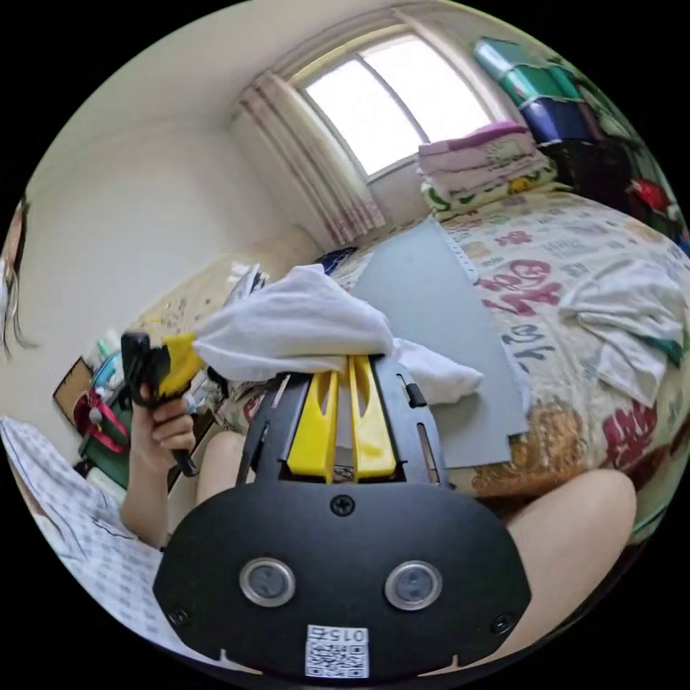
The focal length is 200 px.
camera range to the spot at pixel (433,264) = 0.862 m
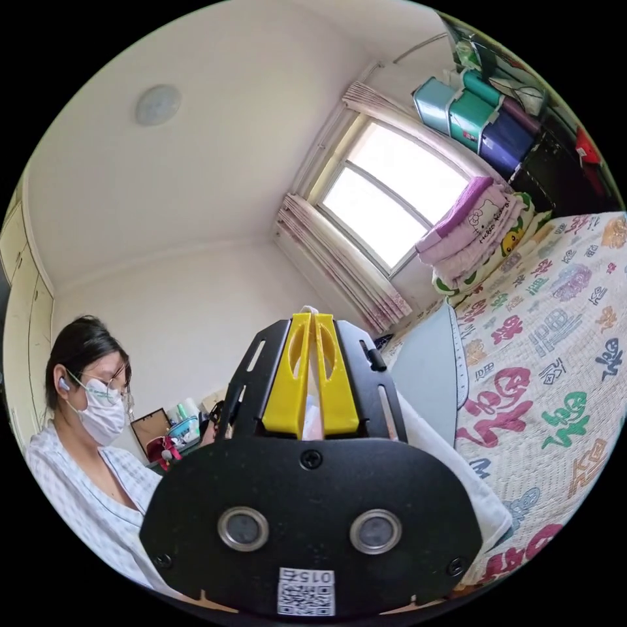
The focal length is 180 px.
camera range to the spot at pixel (394,249) = 2.665 m
